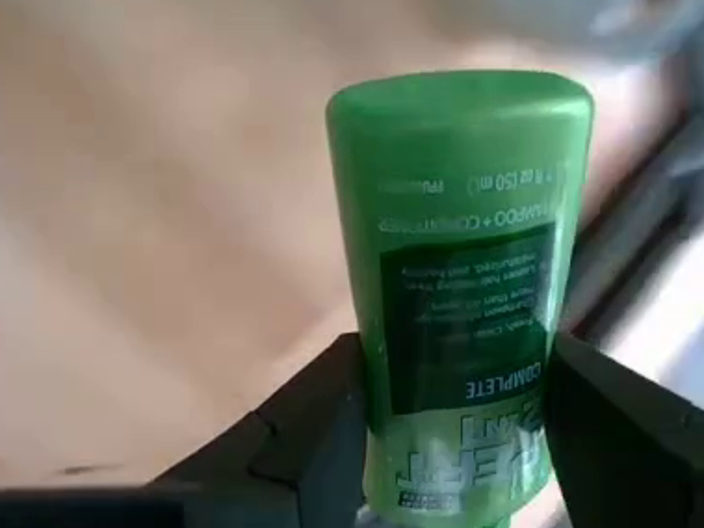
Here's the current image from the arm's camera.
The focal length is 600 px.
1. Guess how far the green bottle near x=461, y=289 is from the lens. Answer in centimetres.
Somewhere near 8.7 centimetres.
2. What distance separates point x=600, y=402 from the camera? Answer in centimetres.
Approximately 7.6 centimetres.
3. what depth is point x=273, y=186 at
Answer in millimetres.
The camera is 248 millimetres from point x=273, y=186.
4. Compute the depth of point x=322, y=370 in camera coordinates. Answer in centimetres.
That's 8.8 centimetres.
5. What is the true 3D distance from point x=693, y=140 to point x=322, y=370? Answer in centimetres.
roughly 38.8 centimetres
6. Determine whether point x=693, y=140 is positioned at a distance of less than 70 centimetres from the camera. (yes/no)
yes
